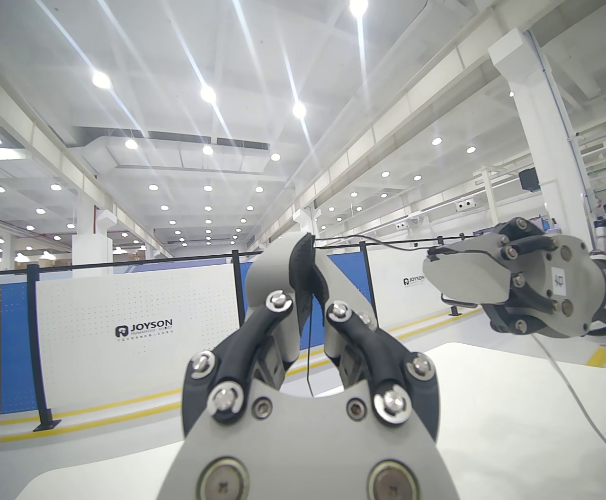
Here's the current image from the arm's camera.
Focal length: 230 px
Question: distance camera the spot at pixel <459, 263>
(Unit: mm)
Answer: 142 mm.

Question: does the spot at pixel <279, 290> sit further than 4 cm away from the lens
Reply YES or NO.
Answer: YES.

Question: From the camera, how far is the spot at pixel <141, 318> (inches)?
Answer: 68.6 in.

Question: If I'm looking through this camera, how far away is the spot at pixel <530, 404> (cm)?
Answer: 33.6 cm.

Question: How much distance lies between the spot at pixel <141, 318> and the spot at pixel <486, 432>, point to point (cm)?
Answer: 214.4 cm.

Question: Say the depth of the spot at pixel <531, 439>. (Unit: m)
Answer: 0.266 m.

